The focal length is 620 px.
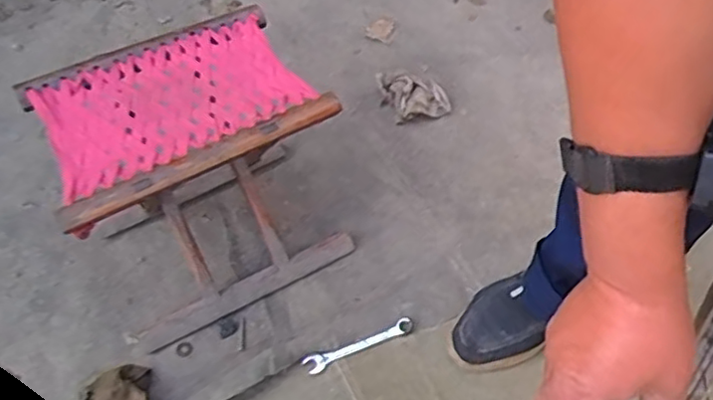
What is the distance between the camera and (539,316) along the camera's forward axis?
0.78 metres

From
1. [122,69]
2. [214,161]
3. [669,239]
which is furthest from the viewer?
[122,69]

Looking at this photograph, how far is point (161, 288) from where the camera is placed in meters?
0.92

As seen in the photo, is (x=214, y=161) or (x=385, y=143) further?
(x=385, y=143)

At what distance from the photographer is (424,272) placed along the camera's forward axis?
90.7cm

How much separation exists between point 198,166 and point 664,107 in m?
0.50

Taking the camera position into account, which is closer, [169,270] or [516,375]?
[516,375]

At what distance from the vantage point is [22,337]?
86.8 cm

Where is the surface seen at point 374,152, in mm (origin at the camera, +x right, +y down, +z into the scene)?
(31, -79, 1041)

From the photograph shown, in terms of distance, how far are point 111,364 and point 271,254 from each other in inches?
10.04

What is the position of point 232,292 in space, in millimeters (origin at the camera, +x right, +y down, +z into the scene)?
(-172, 128, 870)

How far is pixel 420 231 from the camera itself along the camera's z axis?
954mm

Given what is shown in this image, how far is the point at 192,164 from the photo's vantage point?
2.215 ft

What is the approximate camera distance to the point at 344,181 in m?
1.01

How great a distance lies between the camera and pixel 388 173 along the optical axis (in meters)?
1.03

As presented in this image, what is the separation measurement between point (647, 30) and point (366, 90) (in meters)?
0.90

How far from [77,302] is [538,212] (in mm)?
687

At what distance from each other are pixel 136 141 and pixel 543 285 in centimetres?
52.2

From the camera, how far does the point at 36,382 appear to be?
2.724 feet

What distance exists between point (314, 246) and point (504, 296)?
284mm

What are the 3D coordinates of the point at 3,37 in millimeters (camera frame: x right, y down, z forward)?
(-732, -338, 1314)

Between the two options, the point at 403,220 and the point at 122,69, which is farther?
the point at 403,220

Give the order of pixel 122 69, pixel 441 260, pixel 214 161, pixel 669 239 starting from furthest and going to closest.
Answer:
pixel 441 260 → pixel 122 69 → pixel 214 161 → pixel 669 239
